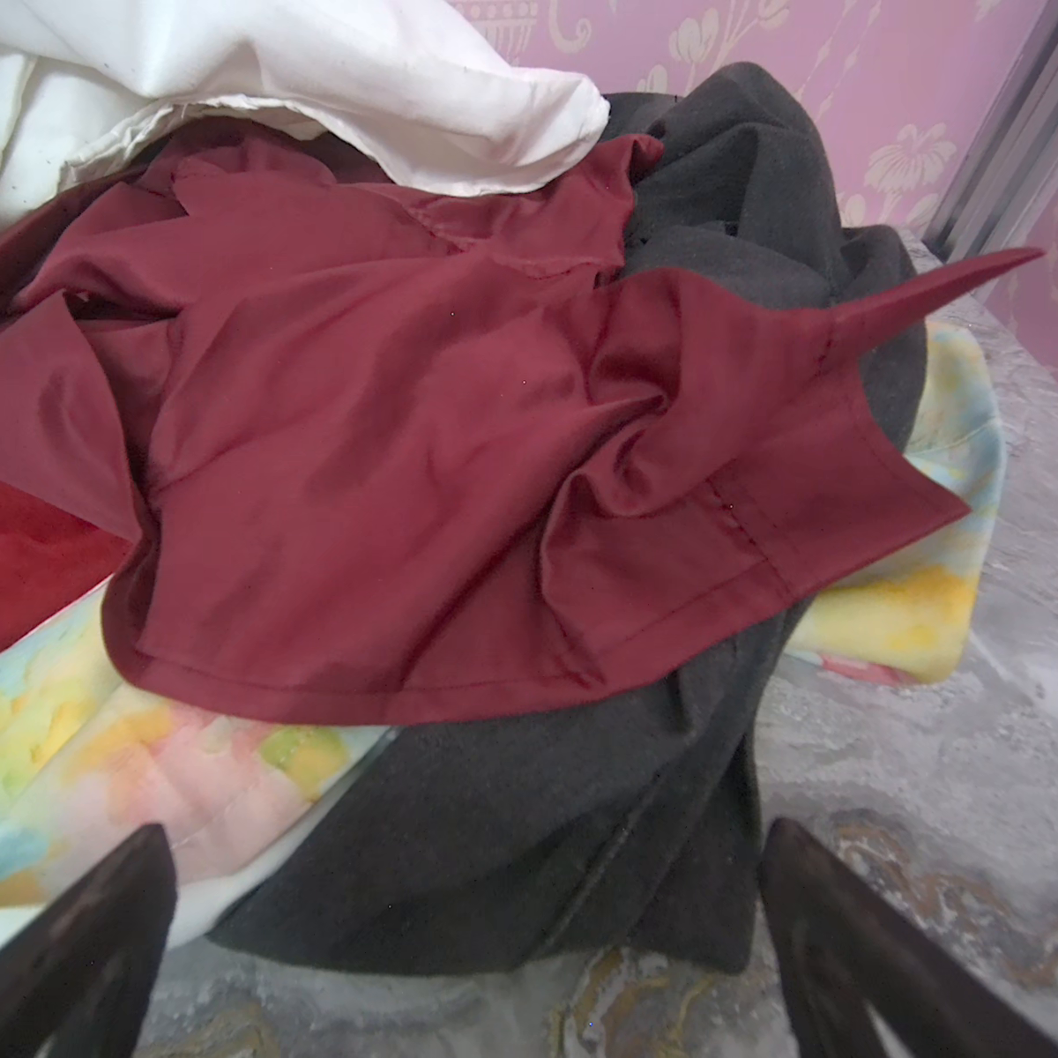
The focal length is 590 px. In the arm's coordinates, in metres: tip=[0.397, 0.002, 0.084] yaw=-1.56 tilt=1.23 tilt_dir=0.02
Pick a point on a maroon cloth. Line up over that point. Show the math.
Maroon cloth: at (389, 413)
Where the gripper would land: (462, 919)
Gap right in the image ~ -0.018 m
Gap up in the image ~ 0.110 m
Image right, in the arm's axes = (cos(yaw), sin(yaw)) = (cos(-1.56), sin(-1.56)) = (0.011, -1.000)
Image up, in the arm's axes = (-sin(yaw), cos(yaw)) = (1.000, 0.011)
Move = gap right * image right + gap up * image up = -0.018 * (0.011, -1.000) + 0.110 * (1.000, 0.011) = (0.110, 0.019) m
Goal = tip + move = (0.397, 0.002) + (0.110, 0.019) = (0.507, 0.021) m
Distance to move = sqrt(0.110**2 + 0.019**2) = 0.112 m
Lined up before moving (within 0.02 m)? 0.112 >= 0.02, so no
